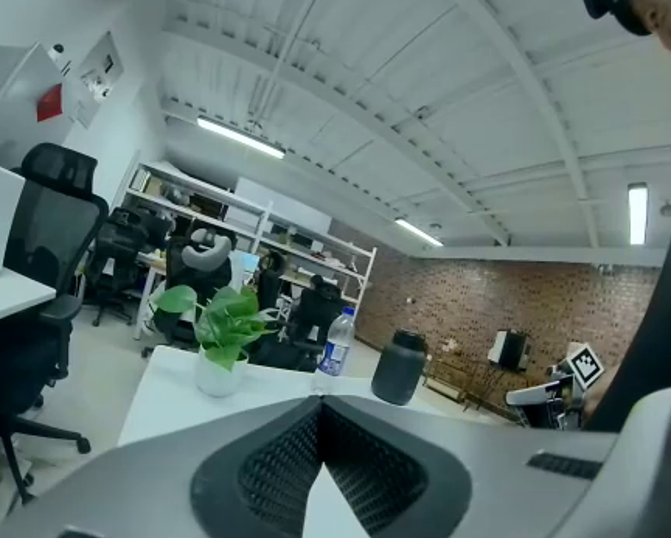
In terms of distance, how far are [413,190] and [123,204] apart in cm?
433.7

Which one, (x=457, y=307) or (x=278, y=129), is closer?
(x=278, y=129)

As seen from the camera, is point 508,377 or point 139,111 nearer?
point 139,111

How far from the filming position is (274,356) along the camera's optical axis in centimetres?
148.2

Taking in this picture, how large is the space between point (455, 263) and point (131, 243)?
5328mm

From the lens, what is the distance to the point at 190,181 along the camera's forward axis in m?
2.855

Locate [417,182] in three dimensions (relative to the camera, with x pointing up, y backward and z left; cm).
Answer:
(131.9, -342.7, -125.7)

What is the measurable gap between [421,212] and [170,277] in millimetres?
4177

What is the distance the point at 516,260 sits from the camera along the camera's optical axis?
12.129 feet

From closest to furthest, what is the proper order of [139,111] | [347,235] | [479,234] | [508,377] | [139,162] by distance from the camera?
[139,111]
[139,162]
[508,377]
[479,234]
[347,235]

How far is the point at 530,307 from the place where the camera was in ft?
10.785

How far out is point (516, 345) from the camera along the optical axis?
278.9cm

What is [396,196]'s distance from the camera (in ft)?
13.362

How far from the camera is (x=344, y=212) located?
4.428 meters

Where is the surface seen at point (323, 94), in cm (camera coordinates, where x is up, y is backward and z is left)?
(175.7, -205.0, 8.7)

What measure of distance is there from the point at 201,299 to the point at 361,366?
10.163 ft

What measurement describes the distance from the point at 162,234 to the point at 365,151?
2939mm

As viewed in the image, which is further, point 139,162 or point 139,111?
point 139,162

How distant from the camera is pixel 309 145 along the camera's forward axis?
128.94 inches

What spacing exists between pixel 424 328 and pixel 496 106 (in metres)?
4.079

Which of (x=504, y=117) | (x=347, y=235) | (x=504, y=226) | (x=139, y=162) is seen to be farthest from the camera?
(x=347, y=235)

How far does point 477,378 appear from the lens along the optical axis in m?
3.525

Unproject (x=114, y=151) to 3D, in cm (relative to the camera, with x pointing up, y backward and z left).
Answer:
(136.0, -182.4, 244.4)
